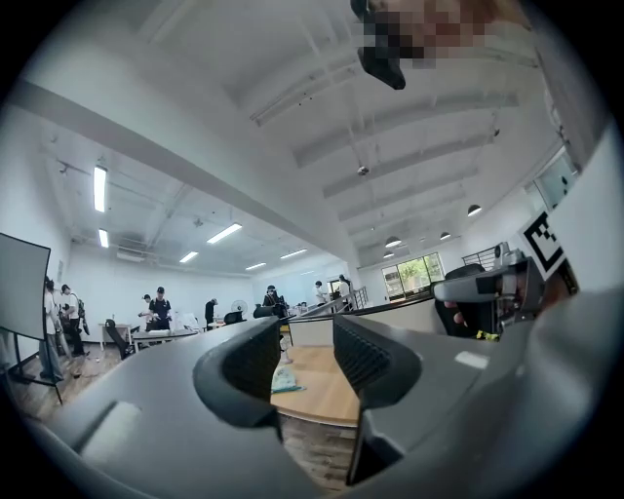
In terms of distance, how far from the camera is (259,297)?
22.708 ft

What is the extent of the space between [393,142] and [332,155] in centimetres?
148.6

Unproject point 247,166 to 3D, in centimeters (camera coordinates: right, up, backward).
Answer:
(-62.6, 83.3, -133.9)

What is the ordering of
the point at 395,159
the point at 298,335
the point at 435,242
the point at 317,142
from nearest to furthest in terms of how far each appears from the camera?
the point at 298,335, the point at 317,142, the point at 395,159, the point at 435,242

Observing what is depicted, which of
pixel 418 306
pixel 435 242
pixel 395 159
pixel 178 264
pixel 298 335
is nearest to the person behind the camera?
pixel 418 306

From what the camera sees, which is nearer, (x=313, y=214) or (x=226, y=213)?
(x=313, y=214)

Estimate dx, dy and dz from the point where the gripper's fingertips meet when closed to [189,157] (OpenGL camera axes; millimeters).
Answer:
(-827, 675, -646)

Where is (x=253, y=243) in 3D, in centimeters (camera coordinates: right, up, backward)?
(-224.8, 15.3, -589.6)

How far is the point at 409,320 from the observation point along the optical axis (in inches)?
37.43

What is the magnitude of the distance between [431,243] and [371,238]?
2841 mm

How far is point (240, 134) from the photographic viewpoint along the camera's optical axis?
131.0 centimetres

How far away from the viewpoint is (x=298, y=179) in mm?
2635

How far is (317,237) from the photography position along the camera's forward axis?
2.706m

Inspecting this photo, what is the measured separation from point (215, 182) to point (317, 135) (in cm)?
216.6

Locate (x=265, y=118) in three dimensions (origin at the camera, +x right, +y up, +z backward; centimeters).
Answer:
(-58.7, 178.7, -160.8)

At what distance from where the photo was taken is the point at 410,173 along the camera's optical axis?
3.610 metres

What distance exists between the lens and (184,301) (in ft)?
14.451

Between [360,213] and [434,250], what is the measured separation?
13.299 feet

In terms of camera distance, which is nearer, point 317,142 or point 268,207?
point 268,207

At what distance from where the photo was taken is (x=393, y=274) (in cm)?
574.2

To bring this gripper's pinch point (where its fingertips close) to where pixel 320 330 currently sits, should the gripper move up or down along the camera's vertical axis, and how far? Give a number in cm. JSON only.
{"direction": "down", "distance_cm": 73.9}

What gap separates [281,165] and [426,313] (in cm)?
252.4

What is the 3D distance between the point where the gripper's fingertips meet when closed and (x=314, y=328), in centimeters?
139.6

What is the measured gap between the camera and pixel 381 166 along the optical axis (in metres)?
3.378

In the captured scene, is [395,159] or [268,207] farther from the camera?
[395,159]

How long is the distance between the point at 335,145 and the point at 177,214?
166.40 inches

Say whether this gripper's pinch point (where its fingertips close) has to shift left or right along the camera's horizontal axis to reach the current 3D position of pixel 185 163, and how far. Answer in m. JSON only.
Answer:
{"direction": "left", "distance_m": 0.848}
